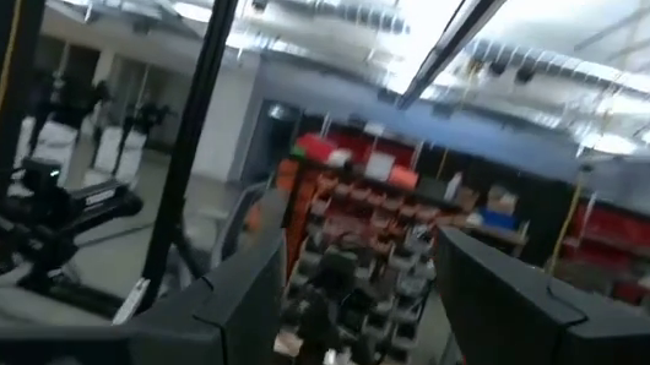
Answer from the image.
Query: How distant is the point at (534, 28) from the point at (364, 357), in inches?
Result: Around 161.2 in, point to point.
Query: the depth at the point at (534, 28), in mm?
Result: Maybe 3762 mm.
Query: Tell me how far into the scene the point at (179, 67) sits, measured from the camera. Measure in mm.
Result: About 4532 mm.
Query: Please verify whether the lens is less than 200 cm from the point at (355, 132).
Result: Nope
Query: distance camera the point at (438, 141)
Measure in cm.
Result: Maybe 441.1 cm.
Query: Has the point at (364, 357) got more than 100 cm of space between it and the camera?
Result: Nope
